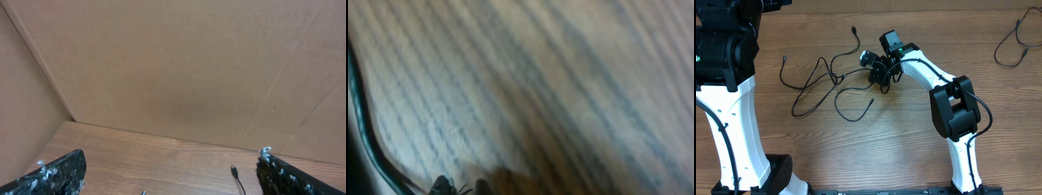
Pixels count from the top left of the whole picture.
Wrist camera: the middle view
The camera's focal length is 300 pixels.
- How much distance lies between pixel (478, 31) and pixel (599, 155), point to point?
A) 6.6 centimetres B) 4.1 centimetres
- A)
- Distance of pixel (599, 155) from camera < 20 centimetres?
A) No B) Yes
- B)
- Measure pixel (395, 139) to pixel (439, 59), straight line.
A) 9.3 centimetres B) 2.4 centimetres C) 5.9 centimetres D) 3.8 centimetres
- D)
